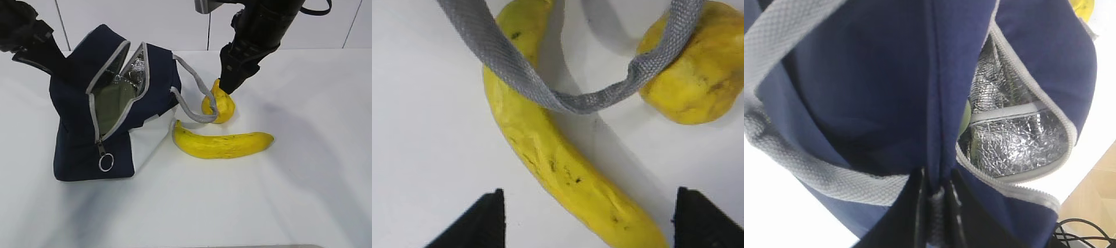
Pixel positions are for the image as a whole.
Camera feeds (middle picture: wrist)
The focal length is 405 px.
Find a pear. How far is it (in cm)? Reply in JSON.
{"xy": [705, 68], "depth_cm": 21.9}
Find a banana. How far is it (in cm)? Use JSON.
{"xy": [562, 155], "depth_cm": 23.7}
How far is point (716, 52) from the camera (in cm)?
21.7
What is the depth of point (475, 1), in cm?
15.3
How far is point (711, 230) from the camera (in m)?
0.093
